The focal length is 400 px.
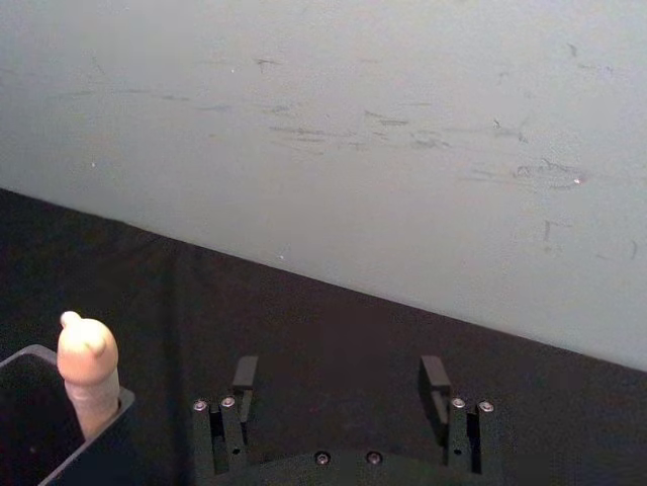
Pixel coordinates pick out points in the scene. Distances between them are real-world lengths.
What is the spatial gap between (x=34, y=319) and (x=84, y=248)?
130 mm

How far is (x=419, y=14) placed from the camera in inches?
11.74

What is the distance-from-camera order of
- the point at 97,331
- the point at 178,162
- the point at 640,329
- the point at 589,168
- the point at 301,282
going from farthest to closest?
the point at 178,162
the point at 301,282
the point at 640,329
the point at 589,168
the point at 97,331

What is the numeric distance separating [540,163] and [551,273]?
98mm

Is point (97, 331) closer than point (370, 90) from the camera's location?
Yes

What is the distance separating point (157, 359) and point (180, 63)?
293mm

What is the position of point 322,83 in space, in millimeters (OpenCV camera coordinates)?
(1, -142, 353)

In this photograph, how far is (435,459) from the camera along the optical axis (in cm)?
27.5

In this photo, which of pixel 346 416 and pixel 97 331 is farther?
pixel 346 416

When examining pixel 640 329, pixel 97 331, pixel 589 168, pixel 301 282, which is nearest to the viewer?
pixel 97 331

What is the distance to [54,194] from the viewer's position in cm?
60.2

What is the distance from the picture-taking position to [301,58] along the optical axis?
352 millimetres

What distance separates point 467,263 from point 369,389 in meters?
0.147

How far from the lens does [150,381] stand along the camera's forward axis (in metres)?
0.321

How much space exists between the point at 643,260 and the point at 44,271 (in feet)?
1.884

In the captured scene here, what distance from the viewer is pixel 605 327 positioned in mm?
341

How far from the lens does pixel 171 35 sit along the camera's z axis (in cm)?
39.7

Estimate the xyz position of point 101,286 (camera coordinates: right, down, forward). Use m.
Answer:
(-0.234, 0.045, 0.420)

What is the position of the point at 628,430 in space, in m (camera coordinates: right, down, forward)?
(0.223, 0.136, 0.287)

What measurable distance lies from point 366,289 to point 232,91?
0.246 meters

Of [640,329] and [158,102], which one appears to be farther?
[158,102]

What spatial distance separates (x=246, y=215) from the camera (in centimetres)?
45.9

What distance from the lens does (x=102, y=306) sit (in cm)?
39.1
